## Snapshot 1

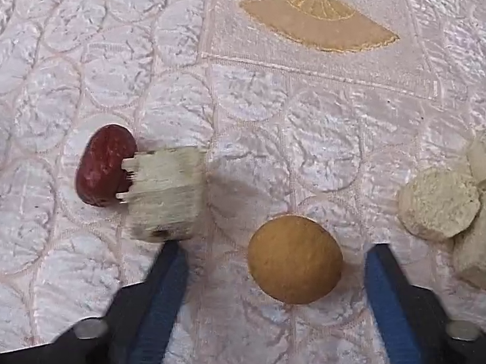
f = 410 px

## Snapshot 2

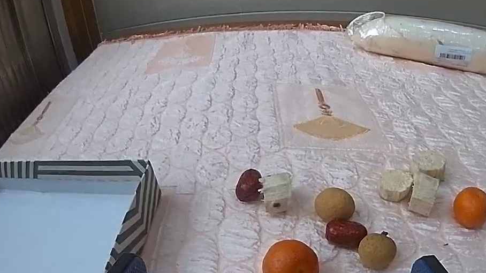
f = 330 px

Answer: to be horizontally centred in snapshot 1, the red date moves right.
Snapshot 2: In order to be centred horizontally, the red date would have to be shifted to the left.
